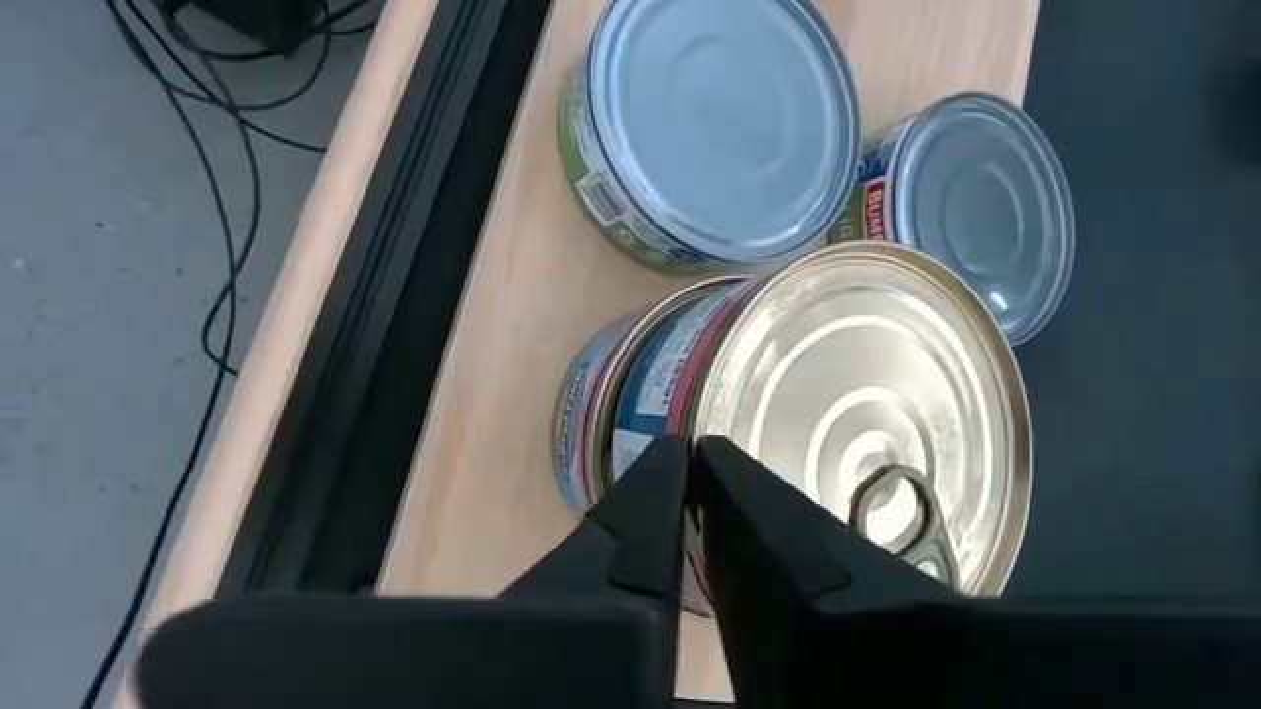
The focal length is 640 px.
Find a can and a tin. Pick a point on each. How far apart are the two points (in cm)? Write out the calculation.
Can: at (712, 170), depth ~ 16.4 cm
Tin: at (852, 375), depth ~ 12.6 cm
Offset across the image ~ 5.7 cm
Depth offset = 16.4 - 12.6 = 3.8 cm
Straight-line distance = sqrt(offset across the image**2 + depth offset**2) = sqrt(5.7**2 + 3.8**2) = 6.9 cm
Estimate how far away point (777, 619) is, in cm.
6.7
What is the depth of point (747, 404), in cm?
11.7
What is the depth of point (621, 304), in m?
0.190
